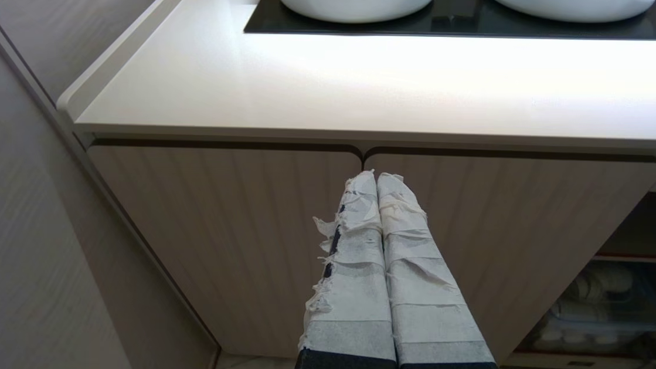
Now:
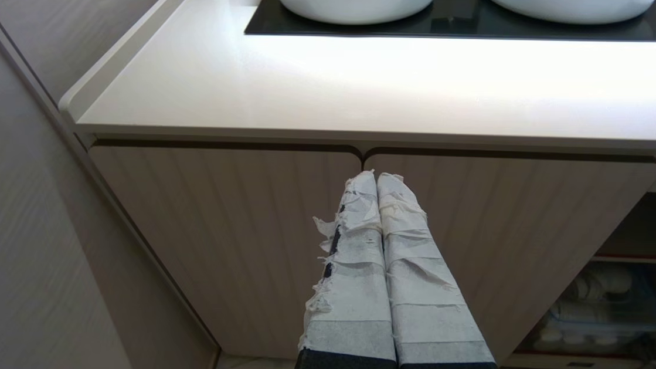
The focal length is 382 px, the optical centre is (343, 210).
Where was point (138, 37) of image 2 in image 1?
[137, 35]
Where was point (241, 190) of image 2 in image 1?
[241, 190]
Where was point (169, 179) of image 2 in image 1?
[168, 179]
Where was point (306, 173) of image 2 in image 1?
[306, 173]
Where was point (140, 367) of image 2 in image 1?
[140, 367]
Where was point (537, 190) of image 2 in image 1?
[538, 190]
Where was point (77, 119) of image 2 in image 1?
[76, 119]
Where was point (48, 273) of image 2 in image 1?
[47, 273]
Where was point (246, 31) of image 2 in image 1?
[245, 30]
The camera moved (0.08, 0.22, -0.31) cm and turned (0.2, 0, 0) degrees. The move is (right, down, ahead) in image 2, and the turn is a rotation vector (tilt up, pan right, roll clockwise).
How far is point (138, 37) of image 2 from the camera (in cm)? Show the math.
In image 1: (137, 35)
Lens distortion: small
Without the rotation = (137, 35) rotated by (-0.2, 0, 0) degrees = (137, 37)
Parallax in x = 137 - 138 = -1 px, too small to triangulate
Depth ≈ 67.8 cm
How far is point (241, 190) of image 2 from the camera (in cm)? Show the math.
In image 1: (241, 190)
Lens distortion: small
Without the rotation = (241, 190) rotated by (-0.2, 0, 0) degrees = (241, 191)
Parallax in y = 191 - 190 = 1 px, too small to triangulate
Depth ≈ 61.8 cm
